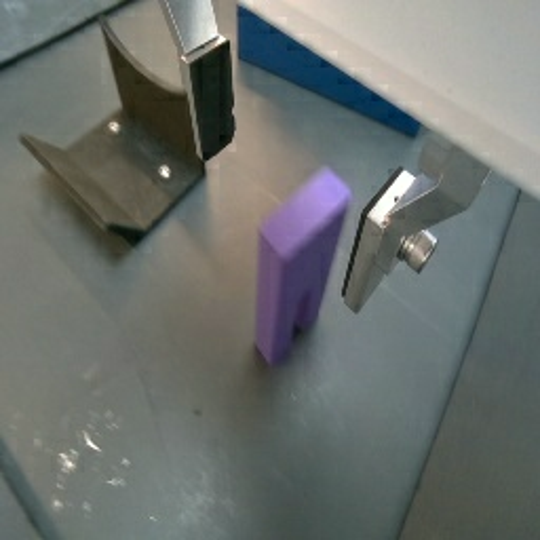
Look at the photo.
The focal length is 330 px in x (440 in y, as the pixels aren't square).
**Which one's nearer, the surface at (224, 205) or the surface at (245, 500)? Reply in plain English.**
The surface at (245, 500) is the nearer one.

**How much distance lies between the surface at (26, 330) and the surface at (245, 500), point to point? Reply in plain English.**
~18.6cm

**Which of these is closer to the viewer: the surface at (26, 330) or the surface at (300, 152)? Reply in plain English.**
The surface at (26, 330), it seems.

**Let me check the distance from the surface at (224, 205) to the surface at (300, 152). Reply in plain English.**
Just about 9.5cm.

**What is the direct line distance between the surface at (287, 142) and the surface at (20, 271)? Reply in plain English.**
Roughly 25.9cm in a straight line.

